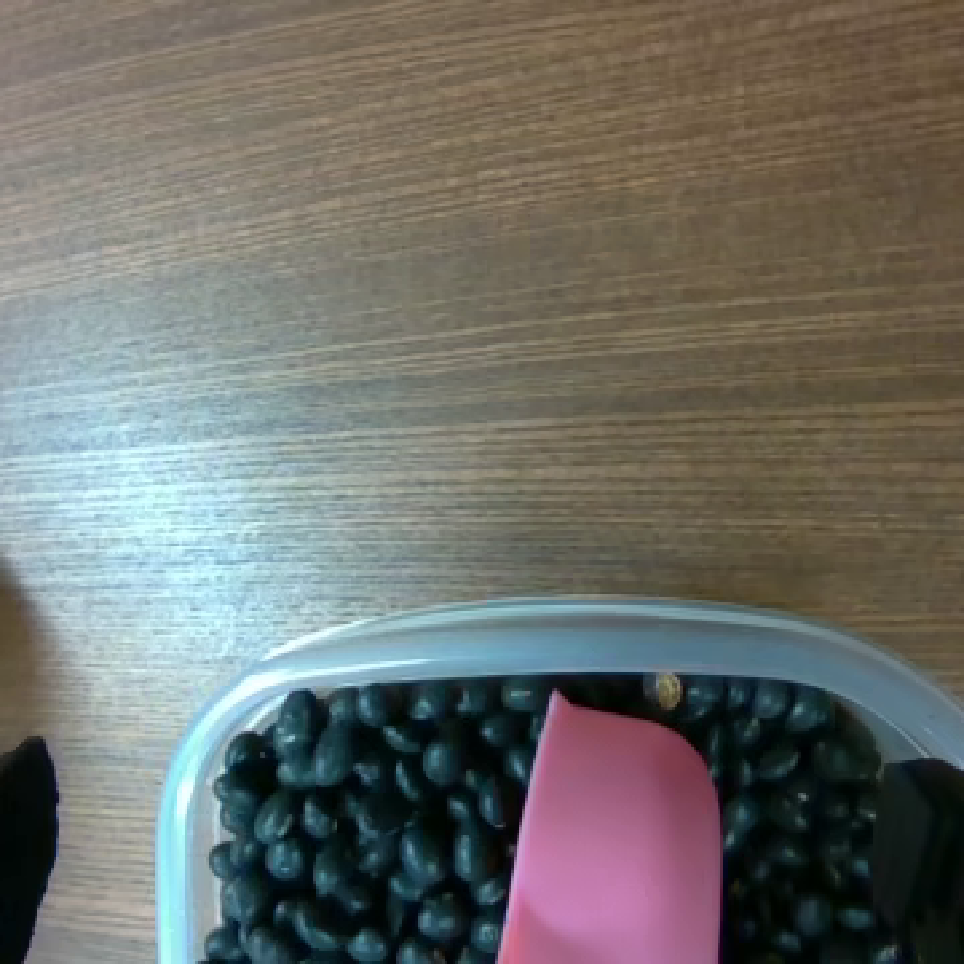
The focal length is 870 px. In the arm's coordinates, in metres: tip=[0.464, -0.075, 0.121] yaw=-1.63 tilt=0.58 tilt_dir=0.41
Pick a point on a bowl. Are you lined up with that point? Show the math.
Bowl: pixel (507, 638)
Spot straight below the gripper: (589, 698)
Error right in the picture: about -0.014 m
Error up in the picture: about 0.012 m
Picture right, in the arm's axes = (cos(yaw), sin(yaw)) = (cos(-1.63), sin(-1.63)) = (-0.059, -0.998)
Picture up, in the arm's axes = (-sin(yaw), cos(yaw)) = (0.998, -0.059)
Move = error right * picture right + error up * picture up = -0.014 * (-0.059, -0.998) + 0.012 * (0.998, -0.059) = (0.013, 0.013) m
Goal = tip + move = (0.464, -0.075) + (0.013, 0.013) = (0.477, -0.062) m
Distance to move = sqrt(0.013^2 + 0.013^2) = 0.018 m
Lined up (within 0.02 m)? 0.018 < 0.02, so yes
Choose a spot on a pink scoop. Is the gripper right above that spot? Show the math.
Pink scoop: pixel (614, 879)
Spot straight below the gripper: (589, 698)
Error right in the picture: about 0.008 m
Error up in the picture: about -0.026 m
Picture right, in the arm's axes = (cos(yaw), sin(yaw)) = (cos(-1.63), sin(-1.63)) = (-0.059, -0.998)
Picture up, in the arm's axes = (-sin(yaw), cos(yaw)) = (0.998, -0.059)
Move = error right * picture right + error up * picture up = 0.008 * (-0.059, -0.998) + (-0.026) * (0.998, -0.059) = (-0.026, -0.006) m
Goal = tip + move = (0.464, -0.075) + (-0.026, -0.006) = (0.438, -0.081) m
Distance to move = sqrt((-0.026)^2 + (-0.006)^2) = 0.027 m
Lined up (within 0.02 m)? 0.027 >= 0.02, so no
